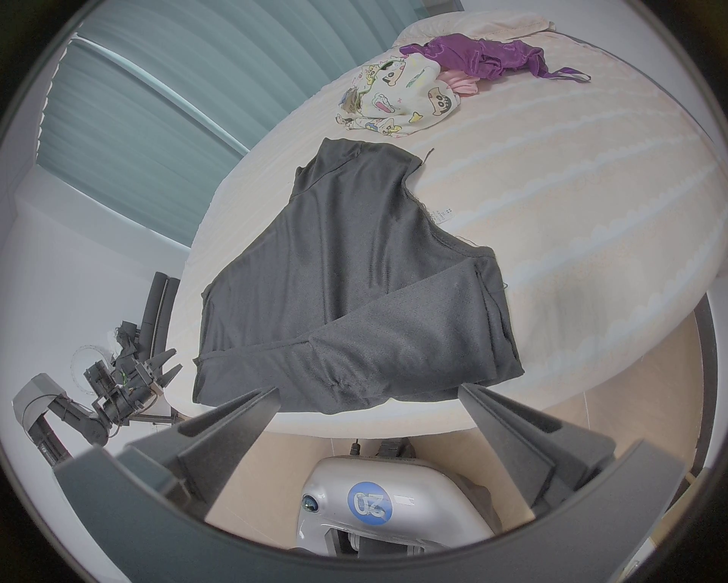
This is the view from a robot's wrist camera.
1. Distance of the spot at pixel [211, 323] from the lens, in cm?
approx. 39.7 cm
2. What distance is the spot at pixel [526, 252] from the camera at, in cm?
approx. 13.8 cm
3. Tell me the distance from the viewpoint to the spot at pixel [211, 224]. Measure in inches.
approx. 30.9 in
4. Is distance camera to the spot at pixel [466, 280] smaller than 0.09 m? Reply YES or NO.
NO
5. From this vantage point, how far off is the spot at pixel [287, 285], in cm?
approx. 27.8 cm
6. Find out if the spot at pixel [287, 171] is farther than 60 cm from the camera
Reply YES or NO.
NO
